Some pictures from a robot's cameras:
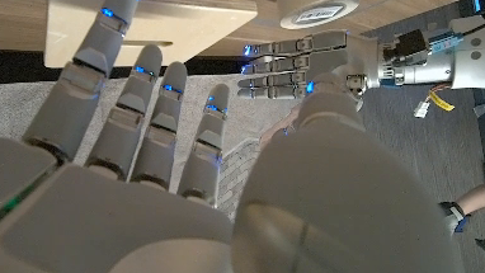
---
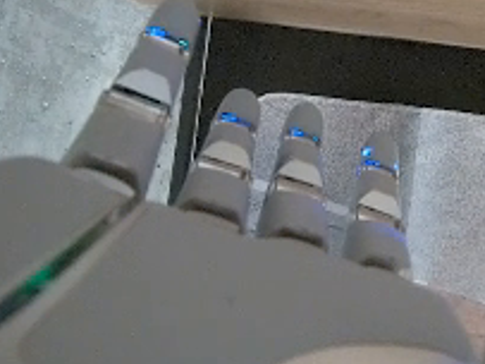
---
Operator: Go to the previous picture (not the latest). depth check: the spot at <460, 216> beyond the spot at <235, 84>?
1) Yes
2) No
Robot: 1
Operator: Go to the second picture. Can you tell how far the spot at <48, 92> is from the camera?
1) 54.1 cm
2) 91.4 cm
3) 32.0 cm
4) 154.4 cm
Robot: 1
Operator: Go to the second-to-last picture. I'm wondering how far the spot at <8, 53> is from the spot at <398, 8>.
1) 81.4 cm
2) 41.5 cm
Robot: 1
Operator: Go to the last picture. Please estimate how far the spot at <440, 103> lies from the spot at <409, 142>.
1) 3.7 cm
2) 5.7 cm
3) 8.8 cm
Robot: 2
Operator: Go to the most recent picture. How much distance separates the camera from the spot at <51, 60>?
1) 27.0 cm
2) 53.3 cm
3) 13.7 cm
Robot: 2
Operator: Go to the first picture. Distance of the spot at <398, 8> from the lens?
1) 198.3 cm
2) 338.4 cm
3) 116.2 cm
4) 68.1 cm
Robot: 4
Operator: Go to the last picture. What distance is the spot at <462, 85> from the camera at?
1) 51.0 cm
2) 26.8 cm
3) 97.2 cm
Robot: 1
